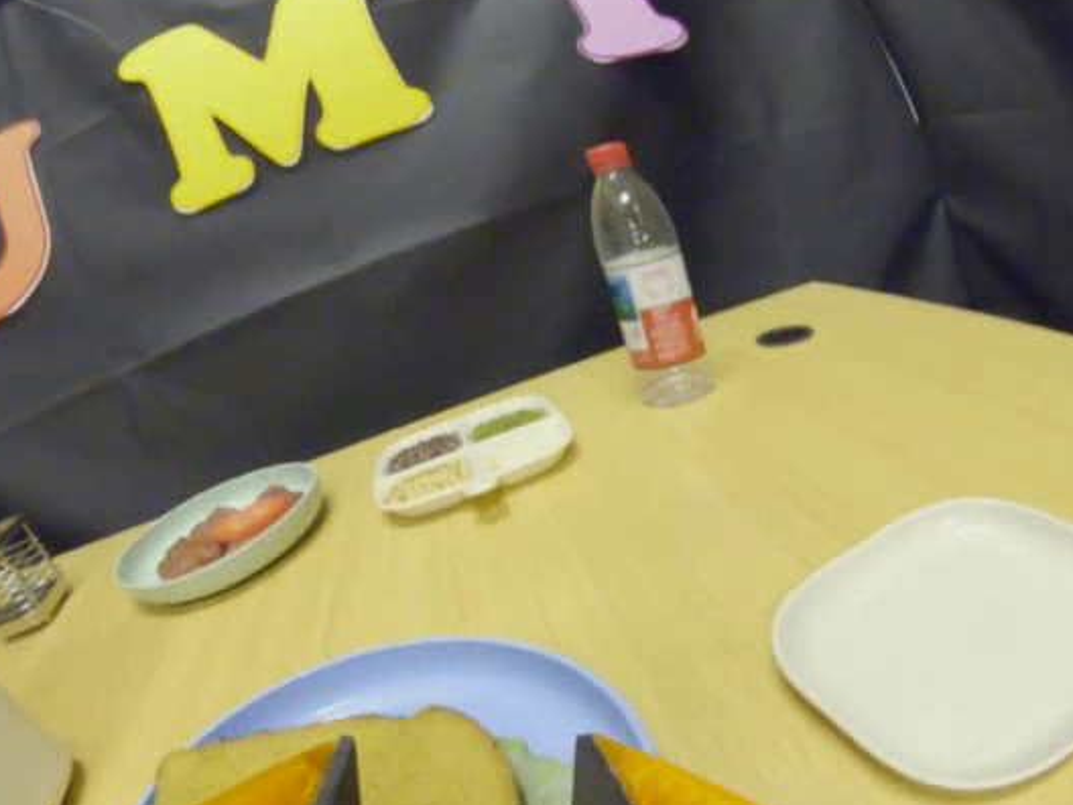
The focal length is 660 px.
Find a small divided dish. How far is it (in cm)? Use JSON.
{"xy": [439, 466], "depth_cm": 52.1}
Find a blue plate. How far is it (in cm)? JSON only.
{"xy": [505, 684], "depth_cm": 24.0}
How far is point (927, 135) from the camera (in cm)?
69.4
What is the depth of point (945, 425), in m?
0.339
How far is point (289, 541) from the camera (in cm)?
48.2
